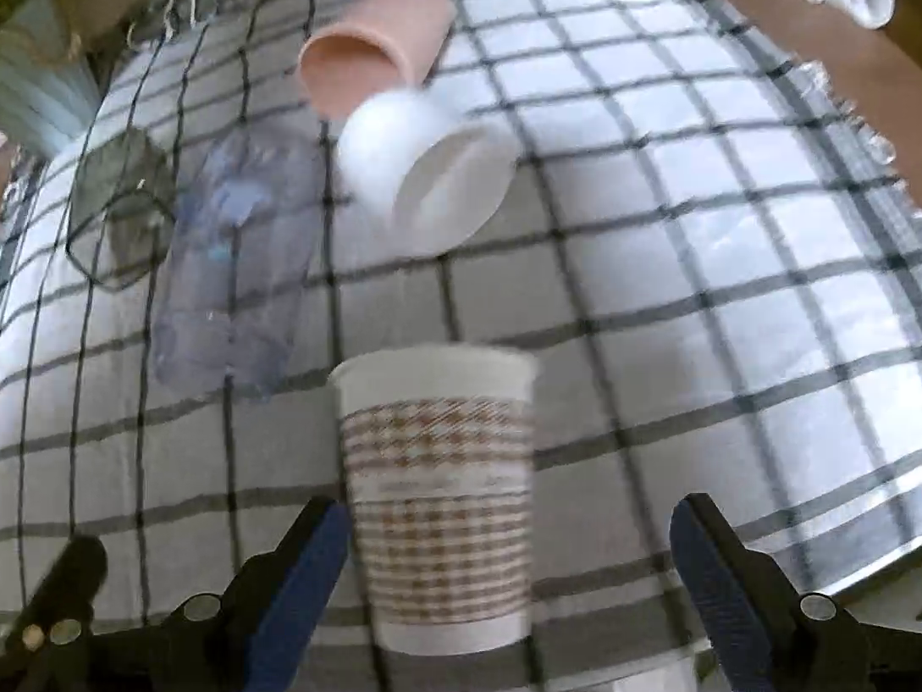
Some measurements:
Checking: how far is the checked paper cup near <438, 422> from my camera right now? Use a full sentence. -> In this image, the depth of the checked paper cup near <438, 422> is roughly 150 mm.
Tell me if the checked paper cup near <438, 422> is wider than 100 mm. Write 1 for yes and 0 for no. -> 0
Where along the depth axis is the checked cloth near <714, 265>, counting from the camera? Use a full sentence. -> The checked cloth near <714, 265> has a depth from the camera of 240 mm.
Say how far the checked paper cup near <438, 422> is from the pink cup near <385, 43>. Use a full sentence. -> The vector from the checked paper cup near <438, 422> to the pink cup near <385, 43> has a length of 208 mm.
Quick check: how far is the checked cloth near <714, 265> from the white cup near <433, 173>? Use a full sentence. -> Taking depth into account, the checked cloth near <714, 265> and the white cup near <433, 173> are 140 mm apart.
